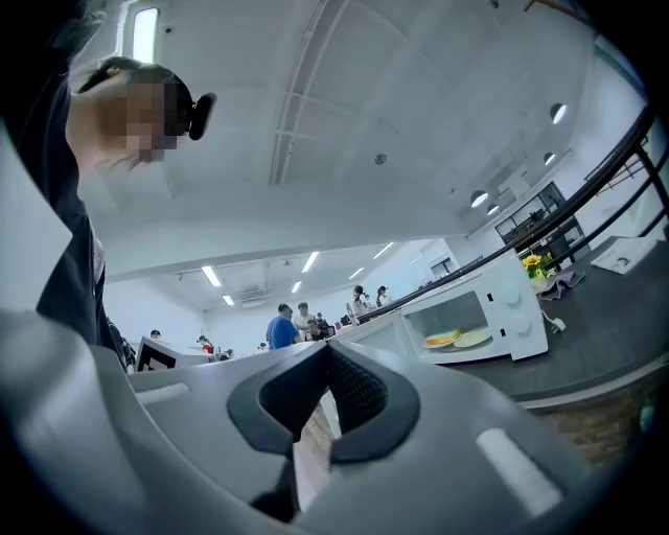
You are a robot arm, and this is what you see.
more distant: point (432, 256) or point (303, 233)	point (432, 256)
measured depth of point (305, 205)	2.48 m
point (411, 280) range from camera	5.17 m
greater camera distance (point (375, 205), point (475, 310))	point (375, 205)
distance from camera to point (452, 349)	0.41 m
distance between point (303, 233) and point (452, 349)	2.15 m
